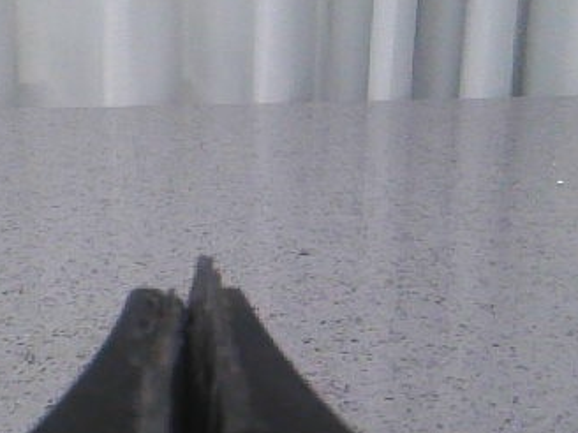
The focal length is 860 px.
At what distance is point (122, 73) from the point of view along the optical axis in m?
0.739

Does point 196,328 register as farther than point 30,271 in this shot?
No

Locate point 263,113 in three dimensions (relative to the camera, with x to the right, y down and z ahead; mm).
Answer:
(-21, -88, 735)

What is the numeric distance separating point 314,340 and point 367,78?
466 millimetres

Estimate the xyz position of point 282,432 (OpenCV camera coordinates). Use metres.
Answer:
(-0.001, 0.020, 0.083)

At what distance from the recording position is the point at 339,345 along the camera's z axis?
0.358m

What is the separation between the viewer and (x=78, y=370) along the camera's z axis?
0.330 m

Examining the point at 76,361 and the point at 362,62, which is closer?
the point at 76,361

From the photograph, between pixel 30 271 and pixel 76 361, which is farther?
pixel 30 271

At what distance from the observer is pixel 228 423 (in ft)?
0.279

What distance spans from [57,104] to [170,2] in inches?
5.38

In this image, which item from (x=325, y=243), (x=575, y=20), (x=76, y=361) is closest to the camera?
(x=76, y=361)

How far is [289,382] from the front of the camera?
0.310ft

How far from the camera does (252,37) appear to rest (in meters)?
0.755

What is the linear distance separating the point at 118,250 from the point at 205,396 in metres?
0.349

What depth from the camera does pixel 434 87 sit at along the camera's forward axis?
31.95 inches

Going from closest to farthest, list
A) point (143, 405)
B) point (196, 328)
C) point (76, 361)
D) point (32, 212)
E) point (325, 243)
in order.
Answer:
point (143, 405)
point (196, 328)
point (76, 361)
point (325, 243)
point (32, 212)

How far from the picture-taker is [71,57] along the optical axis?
2.428 ft

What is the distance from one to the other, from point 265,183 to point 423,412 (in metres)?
0.259

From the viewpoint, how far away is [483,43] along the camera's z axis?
79.1 cm

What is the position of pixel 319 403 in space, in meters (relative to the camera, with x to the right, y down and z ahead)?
(0.003, 0.019, 0.091)

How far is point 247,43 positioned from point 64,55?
163 millimetres
